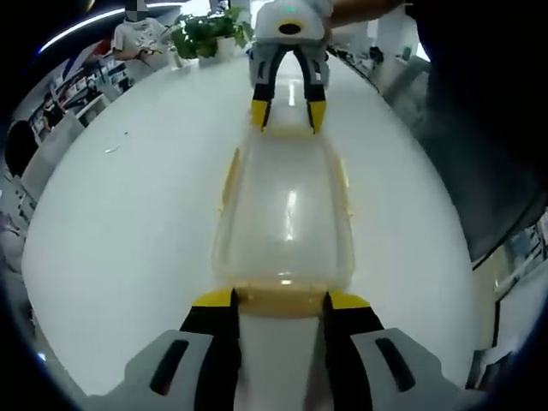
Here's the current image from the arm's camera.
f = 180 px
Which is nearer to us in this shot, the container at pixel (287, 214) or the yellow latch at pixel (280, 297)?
In this photo, of the container at pixel (287, 214) and the yellow latch at pixel (280, 297), the one closer to the camera is the yellow latch.
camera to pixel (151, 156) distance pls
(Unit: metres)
Pixel (151, 156) appears at a camera distance of 0.217 m.
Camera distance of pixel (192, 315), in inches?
The range from the camera to pixel (192, 315) is 2.8 in.
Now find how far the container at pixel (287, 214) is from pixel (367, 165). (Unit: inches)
The container at pixel (287, 214) lies at a distance from pixel (367, 165) of about 5.1 in.
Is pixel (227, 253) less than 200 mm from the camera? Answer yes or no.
Yes
